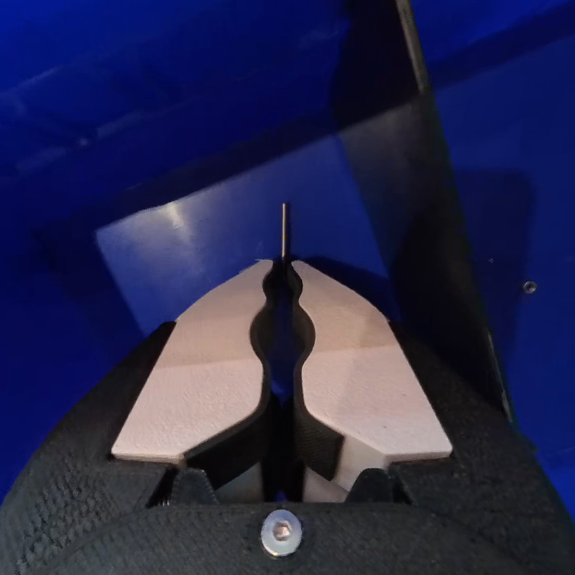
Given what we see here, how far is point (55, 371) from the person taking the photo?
0.423ft

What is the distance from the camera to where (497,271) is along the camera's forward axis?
14.6cm

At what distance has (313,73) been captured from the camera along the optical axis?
99mm

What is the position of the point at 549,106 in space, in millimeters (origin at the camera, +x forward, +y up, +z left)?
(131, 67, -97)

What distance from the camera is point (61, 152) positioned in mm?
88

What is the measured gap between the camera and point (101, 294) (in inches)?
5.90

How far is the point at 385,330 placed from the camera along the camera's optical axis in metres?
0.092

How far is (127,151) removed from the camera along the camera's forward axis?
0.334 feet

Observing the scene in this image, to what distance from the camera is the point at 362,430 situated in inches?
2.64

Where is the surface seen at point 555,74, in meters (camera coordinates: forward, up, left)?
(0.129, 0.077, -0.097)

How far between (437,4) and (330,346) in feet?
0.292

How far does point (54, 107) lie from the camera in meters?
0.070

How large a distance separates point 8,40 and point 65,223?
0.342 ft

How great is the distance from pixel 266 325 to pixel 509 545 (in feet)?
0.237

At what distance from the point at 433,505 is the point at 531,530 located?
0.047 ft

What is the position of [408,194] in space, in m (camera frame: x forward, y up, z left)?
(0.084, 0.022, -0.029)

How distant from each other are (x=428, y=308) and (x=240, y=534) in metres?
0.077
